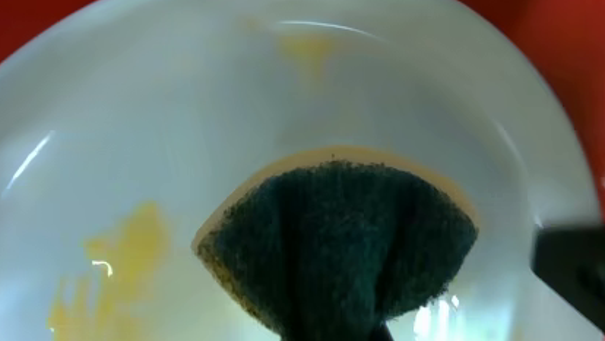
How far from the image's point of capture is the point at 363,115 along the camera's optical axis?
0.136m

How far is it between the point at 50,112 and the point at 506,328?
0.498ft

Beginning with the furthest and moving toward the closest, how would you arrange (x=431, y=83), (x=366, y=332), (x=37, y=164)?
(x=431, y=83)
(x=37, y=164)
(x=366, y=332)

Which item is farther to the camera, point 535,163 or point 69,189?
point 535,163

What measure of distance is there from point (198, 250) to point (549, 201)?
0.392 feet

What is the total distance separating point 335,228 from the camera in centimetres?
8.6

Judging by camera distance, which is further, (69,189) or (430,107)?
(430,107)

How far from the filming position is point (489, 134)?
149 millimetres

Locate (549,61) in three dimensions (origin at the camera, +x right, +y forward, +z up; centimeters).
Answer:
(8.8, 16.0, 3.8)

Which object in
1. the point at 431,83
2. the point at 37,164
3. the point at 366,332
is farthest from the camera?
the point at 431,83

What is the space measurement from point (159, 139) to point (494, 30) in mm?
110

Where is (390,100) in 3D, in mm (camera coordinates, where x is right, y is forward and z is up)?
(26, 138, 21)

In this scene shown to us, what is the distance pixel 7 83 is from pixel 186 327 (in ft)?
0.232

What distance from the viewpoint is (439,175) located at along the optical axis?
146mm

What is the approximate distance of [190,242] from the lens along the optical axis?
12.4 centimetres

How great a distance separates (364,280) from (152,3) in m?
0.081

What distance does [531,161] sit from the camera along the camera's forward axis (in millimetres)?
156

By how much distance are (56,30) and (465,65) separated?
4.38 inches

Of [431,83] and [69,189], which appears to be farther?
[431,83]

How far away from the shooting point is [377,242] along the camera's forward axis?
0.087m

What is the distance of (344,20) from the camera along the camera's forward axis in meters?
0.129

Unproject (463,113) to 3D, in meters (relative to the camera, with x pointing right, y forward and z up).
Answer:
(0.051, 0.145, 0.018)

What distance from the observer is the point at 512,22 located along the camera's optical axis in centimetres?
15.4
